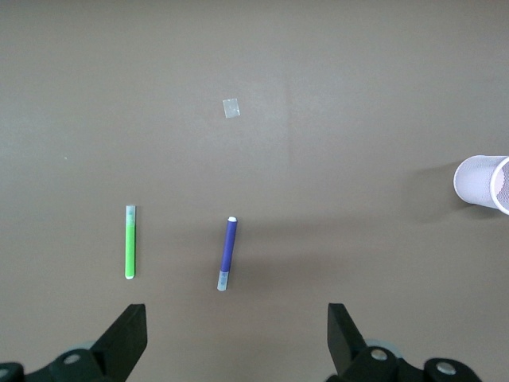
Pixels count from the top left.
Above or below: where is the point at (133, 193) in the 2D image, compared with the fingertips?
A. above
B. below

A.

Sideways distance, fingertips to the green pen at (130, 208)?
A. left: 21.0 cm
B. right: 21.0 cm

A.

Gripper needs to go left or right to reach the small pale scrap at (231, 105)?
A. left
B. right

A.

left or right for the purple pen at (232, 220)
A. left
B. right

A.

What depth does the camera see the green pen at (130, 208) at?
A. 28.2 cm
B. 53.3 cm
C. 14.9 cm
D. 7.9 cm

B.

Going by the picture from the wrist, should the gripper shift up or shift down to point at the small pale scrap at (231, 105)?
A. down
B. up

B.

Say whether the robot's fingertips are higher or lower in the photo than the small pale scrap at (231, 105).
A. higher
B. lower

B.

